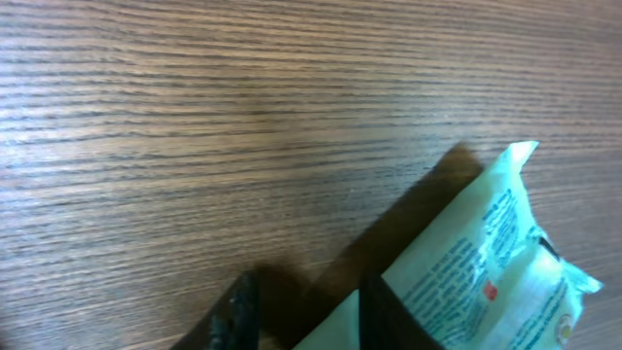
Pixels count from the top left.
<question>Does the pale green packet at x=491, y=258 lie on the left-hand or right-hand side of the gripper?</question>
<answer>Right.</answer>
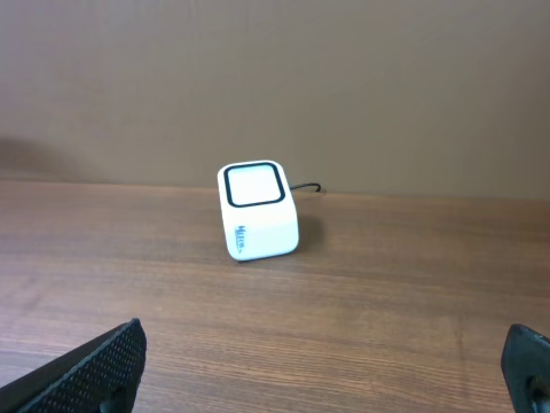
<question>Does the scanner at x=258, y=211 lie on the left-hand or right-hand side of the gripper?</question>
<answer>Left.</answer>
